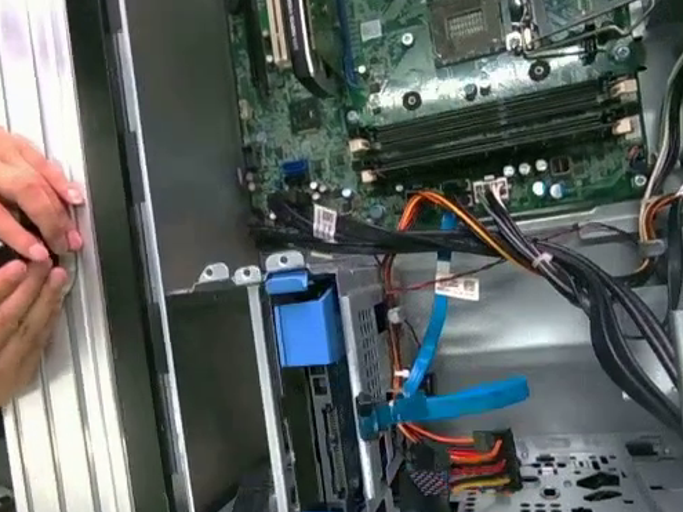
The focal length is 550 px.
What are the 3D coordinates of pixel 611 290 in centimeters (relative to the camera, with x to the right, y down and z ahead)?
(12.9, 1.7, 27.0)

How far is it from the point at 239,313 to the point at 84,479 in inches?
9.71

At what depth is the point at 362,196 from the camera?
36.4cm

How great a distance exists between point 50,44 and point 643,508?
53.8 centimetres

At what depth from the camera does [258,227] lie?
14.53 inches

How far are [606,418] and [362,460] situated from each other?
0.623 feet

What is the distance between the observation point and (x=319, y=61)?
1.032ft

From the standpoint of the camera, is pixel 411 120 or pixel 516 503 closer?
pixel 516 503

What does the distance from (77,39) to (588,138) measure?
0.881ft

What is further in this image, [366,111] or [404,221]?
[366,111]

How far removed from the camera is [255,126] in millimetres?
385

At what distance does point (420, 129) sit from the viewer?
35.0cm

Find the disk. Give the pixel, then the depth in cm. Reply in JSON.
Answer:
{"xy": [308, 331], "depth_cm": 22.8}

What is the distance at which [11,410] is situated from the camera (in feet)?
1.57

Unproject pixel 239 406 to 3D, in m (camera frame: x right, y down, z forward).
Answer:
(-0.063, 0.093, 0.331)

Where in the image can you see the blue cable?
(451,400)

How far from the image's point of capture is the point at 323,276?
0.24 meters

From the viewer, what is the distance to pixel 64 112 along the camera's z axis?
0.45 metres

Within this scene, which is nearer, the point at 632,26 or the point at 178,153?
the point at 178,153
